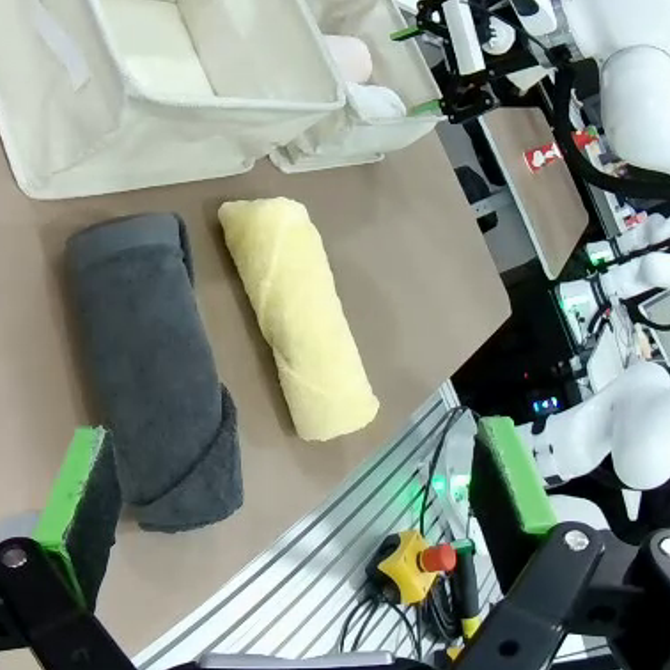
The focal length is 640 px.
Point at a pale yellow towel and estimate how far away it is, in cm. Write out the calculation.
Location: (296, 314)
Opposite edges: (257, 199), (345, 433)
Apparent size = sqrt((345 - 257)^2 + (433 - 199)^2) = 250 px
Actual size ≈ 21.4 cm
Depth = focal length * actual size / apparent size = 640 * 21.4 / 250 = 54.8 cm
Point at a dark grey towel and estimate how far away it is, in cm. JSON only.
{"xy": [155, 367], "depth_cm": 38.9}
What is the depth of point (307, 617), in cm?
67.5
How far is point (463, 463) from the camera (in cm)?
102.4
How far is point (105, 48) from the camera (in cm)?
36.5
